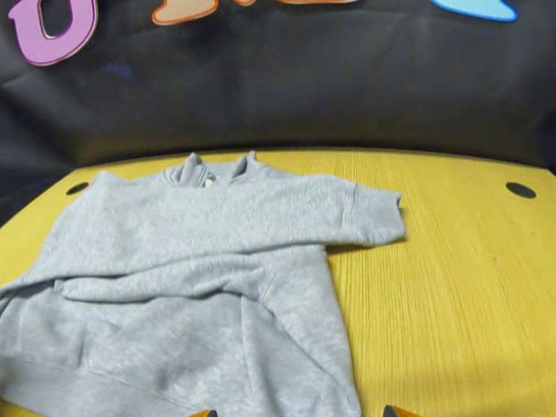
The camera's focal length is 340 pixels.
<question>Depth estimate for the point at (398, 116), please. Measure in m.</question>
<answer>Around 0.563 m.</answer>
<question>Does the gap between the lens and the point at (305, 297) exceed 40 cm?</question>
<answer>No.</answer>
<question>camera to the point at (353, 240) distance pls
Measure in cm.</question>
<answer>Around 32.9 cm.</answer>
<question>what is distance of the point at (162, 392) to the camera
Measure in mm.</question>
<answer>Around 197 mm.</answer>
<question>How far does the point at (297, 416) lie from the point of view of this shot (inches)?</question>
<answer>Around 6.8 in.</answer>
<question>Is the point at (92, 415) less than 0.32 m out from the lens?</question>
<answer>Yes.</answer>
